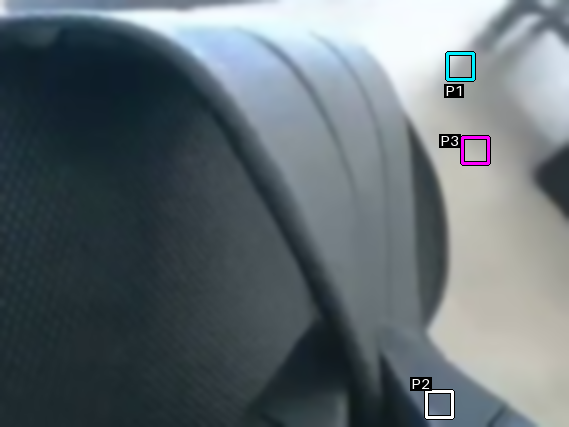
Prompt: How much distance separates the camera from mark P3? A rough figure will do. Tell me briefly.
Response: 9 feet, roughly.

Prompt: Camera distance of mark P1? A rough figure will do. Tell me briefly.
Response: 10 feet from the camera.

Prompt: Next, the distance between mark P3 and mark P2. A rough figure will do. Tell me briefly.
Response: Straight line: 9 feet.

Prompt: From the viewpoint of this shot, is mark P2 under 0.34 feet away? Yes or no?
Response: yes

